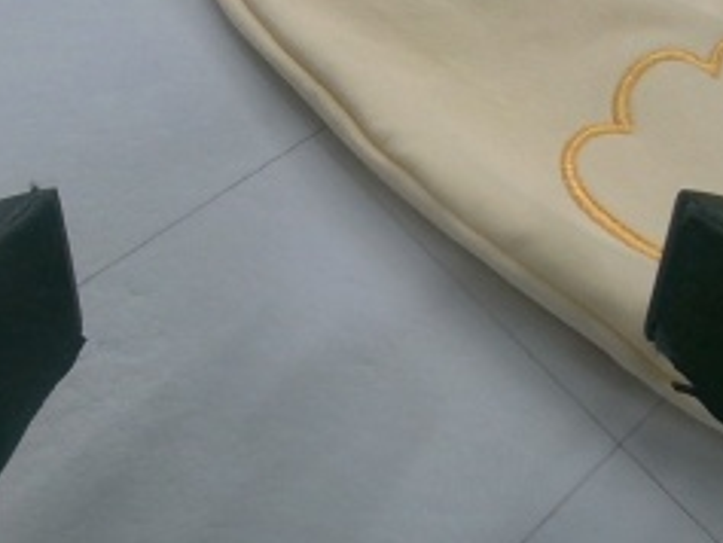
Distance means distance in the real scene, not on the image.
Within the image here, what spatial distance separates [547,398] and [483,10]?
0.086 meters

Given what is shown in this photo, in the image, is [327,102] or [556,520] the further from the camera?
[327,102]

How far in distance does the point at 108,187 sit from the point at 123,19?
5.2 centimetres

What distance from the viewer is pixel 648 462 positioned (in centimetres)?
12.9

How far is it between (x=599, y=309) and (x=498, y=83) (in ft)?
0.174

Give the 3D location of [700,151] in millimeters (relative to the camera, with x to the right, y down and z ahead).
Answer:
(69, -25, 140)

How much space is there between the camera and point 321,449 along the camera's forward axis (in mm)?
124

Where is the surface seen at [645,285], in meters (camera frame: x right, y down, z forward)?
(0.052, 0.003, 0.125)

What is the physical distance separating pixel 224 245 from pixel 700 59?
0.111 meters

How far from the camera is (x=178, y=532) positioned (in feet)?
0.375

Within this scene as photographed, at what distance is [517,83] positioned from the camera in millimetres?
145

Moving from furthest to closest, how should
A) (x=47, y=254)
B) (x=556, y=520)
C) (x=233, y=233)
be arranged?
(x=233, y=233), (x=556, y=520), (x=47, y=254)

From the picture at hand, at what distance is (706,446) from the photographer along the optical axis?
0.131 meters

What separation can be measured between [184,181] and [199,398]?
0.166ft

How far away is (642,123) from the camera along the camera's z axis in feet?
0.463

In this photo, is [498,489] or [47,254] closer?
[47,254]

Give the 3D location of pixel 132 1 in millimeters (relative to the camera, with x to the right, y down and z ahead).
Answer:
(-60, -71, 171)

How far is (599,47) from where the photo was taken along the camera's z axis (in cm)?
14.7

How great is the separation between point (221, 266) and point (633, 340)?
0.271 ft

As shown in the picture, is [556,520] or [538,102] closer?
[556,520]

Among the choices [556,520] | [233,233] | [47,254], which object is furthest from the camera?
[233,233]

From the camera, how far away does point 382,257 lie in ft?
0.471

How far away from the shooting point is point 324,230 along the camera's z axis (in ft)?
0.477
